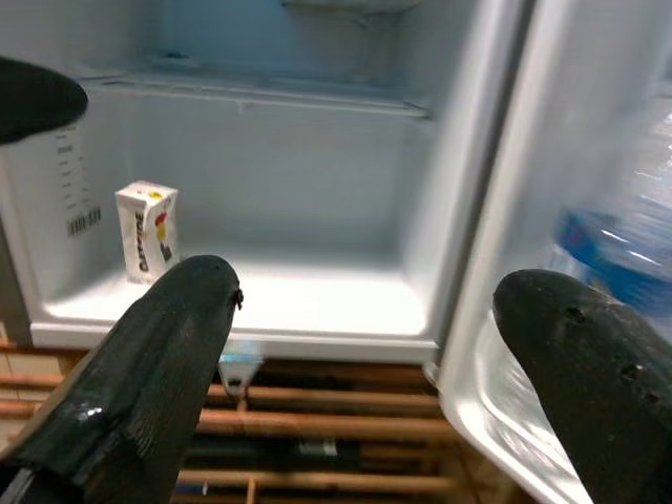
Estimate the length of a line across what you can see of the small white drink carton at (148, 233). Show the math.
Physical size: about 5.2 cm
Edge pixels: (121, 234), (176, 232)
Size in the image = sqrt((176 - 121)^2 + (234 - 232)^2) = 55 px
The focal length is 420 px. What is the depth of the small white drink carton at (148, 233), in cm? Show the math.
Depth = focal length * physical size / size in the image = 420 * 5.2 / 55 = 39.7 cm
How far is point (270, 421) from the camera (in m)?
0.352
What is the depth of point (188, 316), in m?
0.073
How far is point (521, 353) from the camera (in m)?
0.091
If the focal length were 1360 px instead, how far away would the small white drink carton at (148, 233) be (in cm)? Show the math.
Depth = focal length * physical size / size in the image = 1360 * 5.2 / 55 = 128.6 cm
